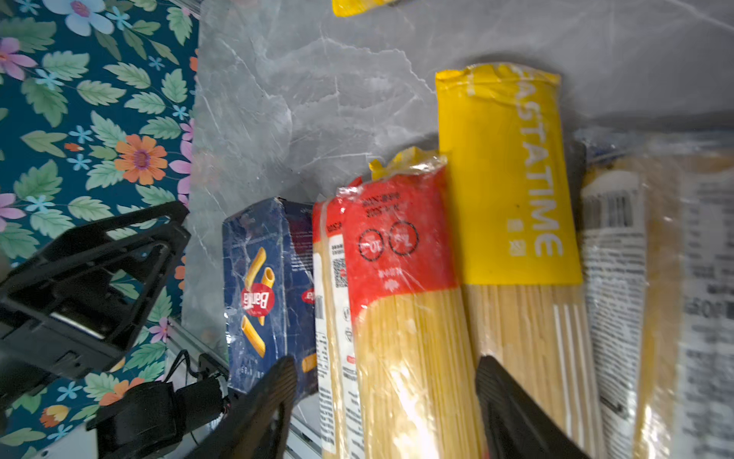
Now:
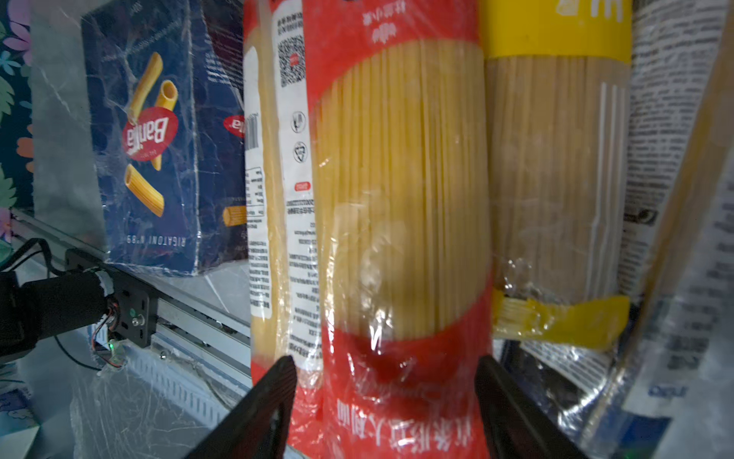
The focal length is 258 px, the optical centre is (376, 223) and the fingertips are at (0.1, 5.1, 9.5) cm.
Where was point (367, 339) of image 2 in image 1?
out of view
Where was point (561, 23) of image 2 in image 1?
[514, 262]
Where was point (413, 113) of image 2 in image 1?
[412, 340]
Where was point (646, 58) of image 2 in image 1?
[596, 271]
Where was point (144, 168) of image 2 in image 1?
[253, 321]
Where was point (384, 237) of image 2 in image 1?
[403, 421]
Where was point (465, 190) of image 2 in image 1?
[454, 396]
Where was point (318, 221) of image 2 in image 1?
[361, 398]
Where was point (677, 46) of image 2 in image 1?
[614, 270]
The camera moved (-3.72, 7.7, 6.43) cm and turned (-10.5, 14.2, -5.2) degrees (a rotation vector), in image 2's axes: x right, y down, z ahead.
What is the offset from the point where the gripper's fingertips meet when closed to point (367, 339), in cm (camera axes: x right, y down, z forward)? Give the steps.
Same point in image 1: out of view, so can't triangulate
Estimated depth ~ 10.8 cm
Right of the camera ~ -0.4 cm
Down from the camera ~ 4.5 cm
From the fingertips = (right, down, depth) - fingertips = (-0.4, 4.5, 10.8) - (0.1, 5.1, 9.5) = (-0.5, -0.6, 1.3) cm
If I closed now, would that point be between the fingertips? maybe
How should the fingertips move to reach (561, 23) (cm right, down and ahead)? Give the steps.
Same point in image 1: (514, 262)
Lens distortion: small
With the camera's turn undone = (514, 262) rotated by (10.5, -14.2, 5.2) degrees = (437, 221)
Parallax in y = 221 - 23 = 198 px
Pixels from centre = 221 - 223 = -2 px
Depth = (focal length * move down - pixels from centre * move ahead) / parallax = (258 * 7.7 - (-2) * 6.43) / 198 = (1986.6 - (-12.86)) / 198 = 1999.46 / 198 = 10.1 cm
Right of the camera ~ 7.2 cm
Down from the camera ~ -7.3 cm
From the fingertips = (right, down, depth) - fingertips = (7.2, -7.3, 10.1) - (0.1, 5.1, 9.5) = (7.1, -12.4, 0.6) cm
If I closed now, would that point be between the fingertips? no
